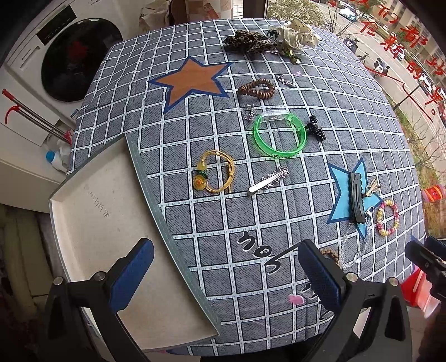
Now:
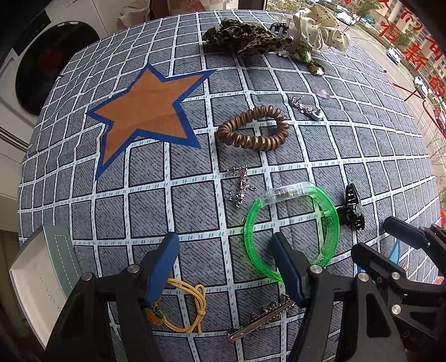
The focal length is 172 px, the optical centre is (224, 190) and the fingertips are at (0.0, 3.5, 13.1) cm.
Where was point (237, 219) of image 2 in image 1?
[249, 127]
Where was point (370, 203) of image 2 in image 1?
[330, 130]
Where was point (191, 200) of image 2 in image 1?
[226, 119]
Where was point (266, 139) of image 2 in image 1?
[262, 93]
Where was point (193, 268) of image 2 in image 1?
[227, 150]
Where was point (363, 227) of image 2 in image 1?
[325, 139]
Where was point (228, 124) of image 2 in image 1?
[243, 86]
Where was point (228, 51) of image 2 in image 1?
[240, 51]
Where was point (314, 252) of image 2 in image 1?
[294, 147]
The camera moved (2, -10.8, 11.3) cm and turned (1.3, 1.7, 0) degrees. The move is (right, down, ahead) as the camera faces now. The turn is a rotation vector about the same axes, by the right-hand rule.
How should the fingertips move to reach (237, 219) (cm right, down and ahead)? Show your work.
In image 1: (249, 127)
Lens distortion: too large to triangulate
Depth by eye ≈ 12.7 cm
Right of the camera = (x - centre x) · depth / focal length = (237 - 224) · 12.7 / 172 = 1.0 cm
Down from the camera = (y - centre y) · depth / focal length = (219 - 190) · 12.7 / 172 = 2.1 cm
From the fingertips = (right, down, depth) - fingertips = (1.0, 2.1, 12.7) - (0.0, 3.5, 13.1) = (1.0, -1.4, -0.4) cm
Is that point where the fingertips would close? maybe
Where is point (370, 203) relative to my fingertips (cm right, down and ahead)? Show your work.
In image 1: (330, 130)
Lens distortion: too large to triangulate
Depth by eye ≈ 13.0 cm
Right of the camera ≈ 15.0 cm
Down from the camera ≈ 1.4 cm
From the fingertips = (right, down, depth) - fingertips = (15.0, 1.4, 13.0) - (0.0, 3.5, 13.1) = (15.0, -2.1, -0.1) cm
Is that point where the fingertips would close? no
